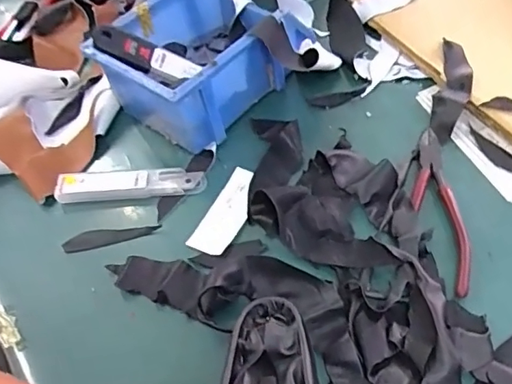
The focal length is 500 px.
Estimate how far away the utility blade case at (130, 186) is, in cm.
43.4
